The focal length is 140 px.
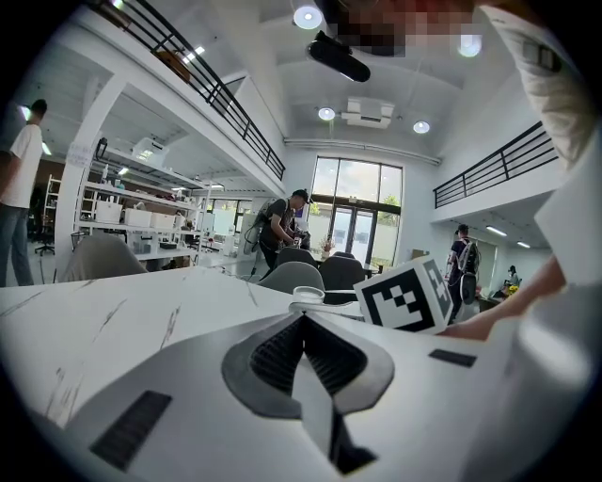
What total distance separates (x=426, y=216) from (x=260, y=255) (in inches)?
252.93

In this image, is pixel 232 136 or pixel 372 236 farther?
pixel 372 236

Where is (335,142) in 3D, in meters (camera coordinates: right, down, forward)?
(1.244, -3.611, 4.500)

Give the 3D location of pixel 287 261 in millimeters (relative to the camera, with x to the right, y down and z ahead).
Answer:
(-141, 202, 1435)

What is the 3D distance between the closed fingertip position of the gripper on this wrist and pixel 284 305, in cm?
28.5

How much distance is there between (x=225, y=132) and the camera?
6.803ft

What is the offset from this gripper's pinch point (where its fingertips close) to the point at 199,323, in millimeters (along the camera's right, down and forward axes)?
(-199, 101, 103)

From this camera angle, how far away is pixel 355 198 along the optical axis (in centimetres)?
497.1

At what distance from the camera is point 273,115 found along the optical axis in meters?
3.744

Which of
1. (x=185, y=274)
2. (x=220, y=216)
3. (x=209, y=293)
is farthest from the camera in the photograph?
(x=220, y=216)

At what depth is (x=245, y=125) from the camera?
9.299 ft

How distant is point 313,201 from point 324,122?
3.220 m

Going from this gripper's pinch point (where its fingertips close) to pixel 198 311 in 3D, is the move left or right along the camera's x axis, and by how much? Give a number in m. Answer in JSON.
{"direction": "left", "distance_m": 0.227}

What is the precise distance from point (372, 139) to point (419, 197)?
9.048ft

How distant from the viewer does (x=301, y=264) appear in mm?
843

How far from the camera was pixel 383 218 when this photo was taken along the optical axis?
15.686 feet

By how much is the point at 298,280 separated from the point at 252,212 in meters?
5.491

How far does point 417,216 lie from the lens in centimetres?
427.4

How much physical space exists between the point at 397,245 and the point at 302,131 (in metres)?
5.773

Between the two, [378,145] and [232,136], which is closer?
[232,136]

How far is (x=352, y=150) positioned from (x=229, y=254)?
640.4cm

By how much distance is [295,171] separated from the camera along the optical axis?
526.5 cm

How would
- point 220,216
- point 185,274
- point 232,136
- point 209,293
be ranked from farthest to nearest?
point 220,216 → point 232,136 → point 185,274 → point 209,293

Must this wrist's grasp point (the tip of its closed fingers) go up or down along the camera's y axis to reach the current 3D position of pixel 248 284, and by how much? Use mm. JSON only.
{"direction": "down", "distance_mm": 92}

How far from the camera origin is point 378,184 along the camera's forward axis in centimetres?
476.4

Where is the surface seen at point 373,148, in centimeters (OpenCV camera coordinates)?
(261.9, -336.7, 425.9)

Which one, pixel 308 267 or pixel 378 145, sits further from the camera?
pixel 378 145
